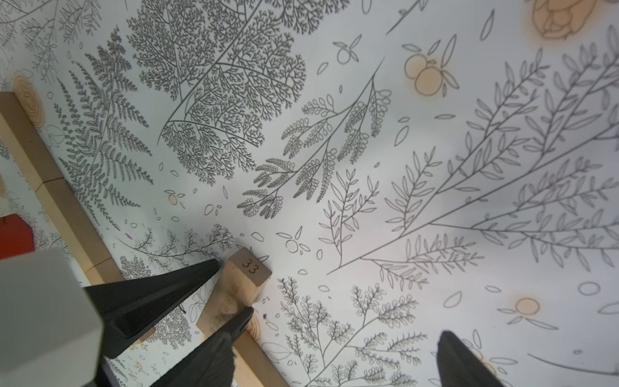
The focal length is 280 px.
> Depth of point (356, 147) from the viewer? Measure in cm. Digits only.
12.7
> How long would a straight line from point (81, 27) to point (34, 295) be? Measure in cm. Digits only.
18.2
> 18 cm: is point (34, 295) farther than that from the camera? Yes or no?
no
